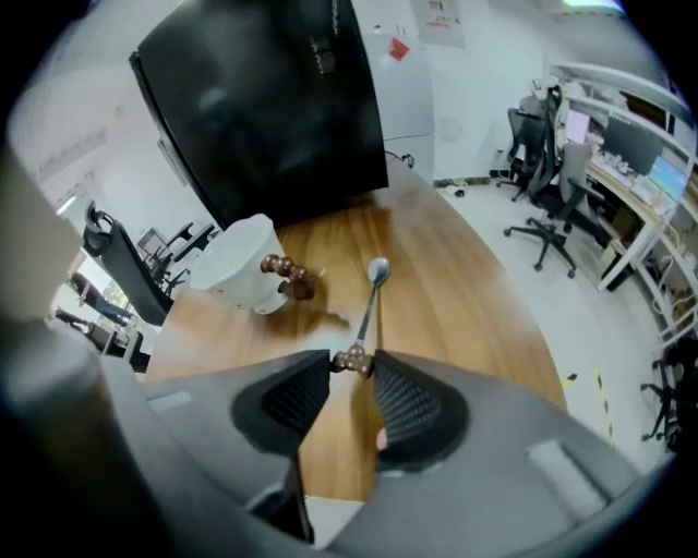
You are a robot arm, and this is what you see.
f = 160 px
- Range to the spot at pixel (212, 307)?
(A) 4.4 inches
(B) 2.2 inches
(C) 8.6 inches
- (C) 8.6 inches
- How far back from the lens is the spot at pixel (334, 298)?
(A) 7.3 inches
(B) 26.9 inches
(C) 14.0 inches
- (A) 7.3 inches
- Does the camera see the spot at pixel (482, 296) at a greater distance than the spot at pixel (401, 262)?
(A) Yes
(B) No
- (B) No
- Give me the range from the camera to the spot at pixel (412, 187).
(A) 12.3 inches
(B) 2.5 inches
(C) 5.6 inches
(D) 1.2 inches
- (A) 12.3 inches
